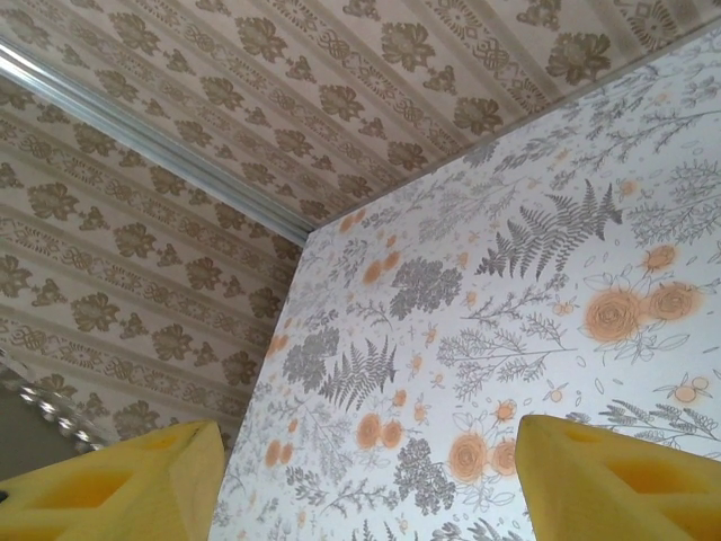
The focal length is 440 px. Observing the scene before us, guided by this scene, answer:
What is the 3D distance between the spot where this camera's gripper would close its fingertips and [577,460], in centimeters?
4.1

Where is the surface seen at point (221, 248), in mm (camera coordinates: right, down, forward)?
(-286, -43, 885)

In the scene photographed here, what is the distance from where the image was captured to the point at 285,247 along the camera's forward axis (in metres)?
0.975

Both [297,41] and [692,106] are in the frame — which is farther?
[297,41]

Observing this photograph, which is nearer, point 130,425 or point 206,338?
point 130,425

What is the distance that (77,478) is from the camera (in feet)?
0.227

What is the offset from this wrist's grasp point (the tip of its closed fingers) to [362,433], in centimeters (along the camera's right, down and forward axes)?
(-0.3, 15.6, 42.3)

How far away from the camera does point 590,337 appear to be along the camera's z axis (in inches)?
13.89

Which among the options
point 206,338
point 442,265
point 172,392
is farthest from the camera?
point 206,338

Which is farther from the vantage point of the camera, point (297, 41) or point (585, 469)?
point (297, 41)

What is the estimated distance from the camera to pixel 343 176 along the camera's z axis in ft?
2.627

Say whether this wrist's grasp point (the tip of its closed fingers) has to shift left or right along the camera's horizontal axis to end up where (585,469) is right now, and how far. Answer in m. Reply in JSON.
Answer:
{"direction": "right", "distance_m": 0.033}

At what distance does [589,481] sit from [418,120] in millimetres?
623

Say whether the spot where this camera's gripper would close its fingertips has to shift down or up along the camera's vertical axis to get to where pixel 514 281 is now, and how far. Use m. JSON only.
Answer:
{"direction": "up", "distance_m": 0.024}

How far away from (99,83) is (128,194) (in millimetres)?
188

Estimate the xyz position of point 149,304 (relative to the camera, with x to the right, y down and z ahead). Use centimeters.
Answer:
(-38.3, 6.2, 78.2)

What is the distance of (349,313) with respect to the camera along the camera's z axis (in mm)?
662

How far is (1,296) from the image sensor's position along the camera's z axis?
65.9cm

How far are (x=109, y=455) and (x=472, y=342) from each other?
408 millimetres

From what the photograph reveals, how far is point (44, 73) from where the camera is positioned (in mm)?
723

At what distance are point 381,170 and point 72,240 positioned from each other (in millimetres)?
533

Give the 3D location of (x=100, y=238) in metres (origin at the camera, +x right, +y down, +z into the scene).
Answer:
(-0.456, -0.055, 0.756)

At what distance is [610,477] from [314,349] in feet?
2.128

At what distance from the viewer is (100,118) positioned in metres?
0.770

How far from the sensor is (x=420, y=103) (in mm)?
606

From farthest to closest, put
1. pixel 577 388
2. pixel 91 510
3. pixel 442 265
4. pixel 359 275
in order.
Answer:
pixel 359 275 > pixel 442 265 > pixel 577 388 > pixel 91 510

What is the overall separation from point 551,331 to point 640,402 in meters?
0.093
